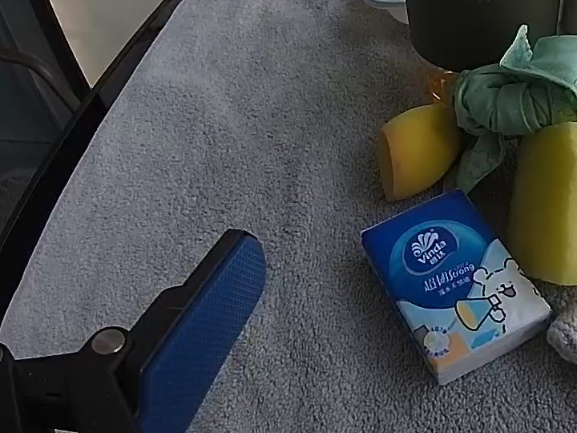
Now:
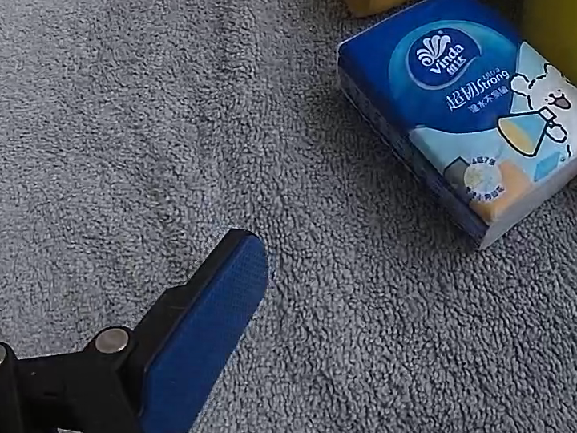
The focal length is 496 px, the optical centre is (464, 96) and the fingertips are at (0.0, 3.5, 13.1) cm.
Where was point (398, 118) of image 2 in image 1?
[391, 292]
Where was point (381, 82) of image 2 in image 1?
[383, 265]
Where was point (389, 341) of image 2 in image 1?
out of view
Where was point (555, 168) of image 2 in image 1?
[490, 341]
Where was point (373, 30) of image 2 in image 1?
[386, 223]
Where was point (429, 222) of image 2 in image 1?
[411, 361]
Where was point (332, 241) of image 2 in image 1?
[342, 364]
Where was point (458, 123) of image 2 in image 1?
[429, 301]
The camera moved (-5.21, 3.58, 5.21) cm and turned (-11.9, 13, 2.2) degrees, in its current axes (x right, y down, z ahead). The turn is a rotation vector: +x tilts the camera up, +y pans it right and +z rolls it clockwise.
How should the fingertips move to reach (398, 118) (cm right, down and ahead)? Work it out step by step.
In image 1: (391, 292)
Lens distortion: significant, but it mostly cancels in the depth
Corrected for the turn = (391, 292) rotated by (11.9, -13, -2.2) degrees = (284, 193)
Shift in x = 284 − 398 = -114 px
Pixels from centre = 284 − 464 = -180 px
Depth = (focal length × move right − pixels from centre × move ahead) / shift = (496 × (-5.21) − (-180) × 5.21) / (-114) = (-2584.16 − (-937.8)) / (-114) = -1646.36 / (-114) = 14.4 cm
Right of the camera = (x − centre x) × depth / focal length = (398 − 464) × 14.4 / 496 = -1.9 cm
Down from the camera = (y − centre y) × depth / focal length = (118 − 96) × 14.4 / 496 = 0.6 cm
Offset = (right, down, depth) − fingertips = (-1.9, 0.6, 14.4) − (0.0, 3.5, 13.1) = (-1.9, -2.9, 1.3) cm
Between the fingers? no
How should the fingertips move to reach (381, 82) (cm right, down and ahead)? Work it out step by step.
In image 1: (383, 265)
Lens distortion: small
Corrected for the turn = (383, 265) rotated by (11.9, -13, -2.2) degrees = (273, 168)
Shift in x = 273 − 381 = -108 px
Pixels from centre = 273 − 464 = -191 px
Depth = (focal length × move right − pixels from centre × move ahead) / shift = (496 × (-5.21) − (-191) × 5.21) / (-108) = (-2584.16 − (-995.11)) / (-108) = -1589.05 / (-108) = 14.7 cm
Right of the camera = (x − centre x) × depth / focal length = (381 − 464) × 14.7 / 496 = -2.5 cm
Down from the camera = (y − centre y) × depth / focal length = (82 − 96) × 14.7 / 496 = -0.4 cm
Offset = (right, down, depth) − fingertips = (-2.5, -0.4, 14.7) − (0.0, 3.5, 13.1) = (-2.5, -3.9, 1.6) cm
Between the fingers? no
